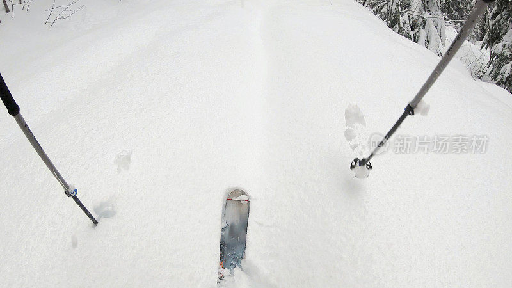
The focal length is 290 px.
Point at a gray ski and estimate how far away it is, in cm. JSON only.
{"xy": [233, 232], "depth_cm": 129.3}
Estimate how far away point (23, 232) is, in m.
1.24
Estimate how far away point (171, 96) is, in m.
1.85
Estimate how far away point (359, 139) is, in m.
1.58
